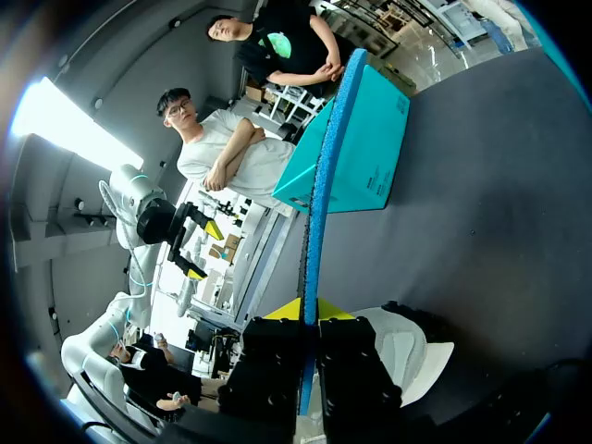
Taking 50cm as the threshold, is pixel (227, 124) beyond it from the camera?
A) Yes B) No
A
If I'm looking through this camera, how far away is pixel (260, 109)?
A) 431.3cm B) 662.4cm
A
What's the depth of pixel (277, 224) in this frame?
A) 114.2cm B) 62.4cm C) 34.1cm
A
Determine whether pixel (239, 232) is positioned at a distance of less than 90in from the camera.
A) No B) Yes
A
